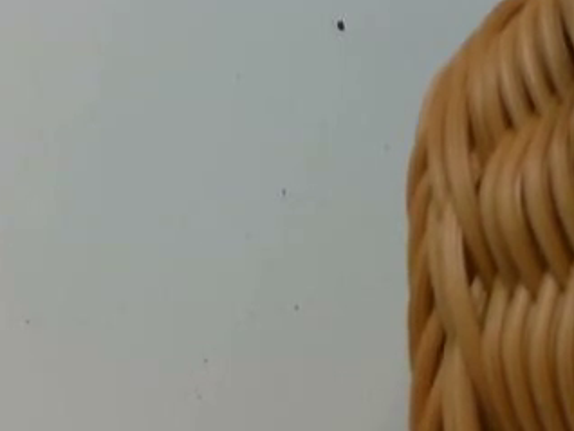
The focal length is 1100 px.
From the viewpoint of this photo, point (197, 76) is 258 mm away.
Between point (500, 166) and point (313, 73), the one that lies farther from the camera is point (313, 73).
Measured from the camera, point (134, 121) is 244 mm away.
